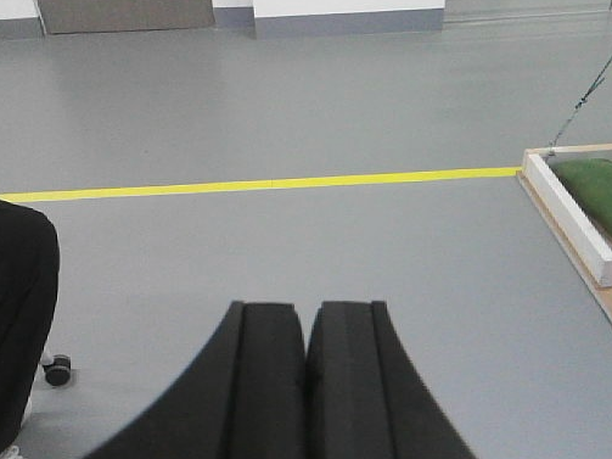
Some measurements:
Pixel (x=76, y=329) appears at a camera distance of 4.7 ft.
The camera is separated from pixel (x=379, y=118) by 7.4 ft.
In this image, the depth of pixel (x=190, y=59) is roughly 9.5 ft.
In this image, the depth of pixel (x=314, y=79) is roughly 8.5 ft.
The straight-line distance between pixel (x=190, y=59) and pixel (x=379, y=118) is 3.7 ft.
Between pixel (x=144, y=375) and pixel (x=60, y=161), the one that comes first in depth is pixel (x=144, y=375).
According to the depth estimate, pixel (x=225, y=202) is 6.0 ft from the camera.
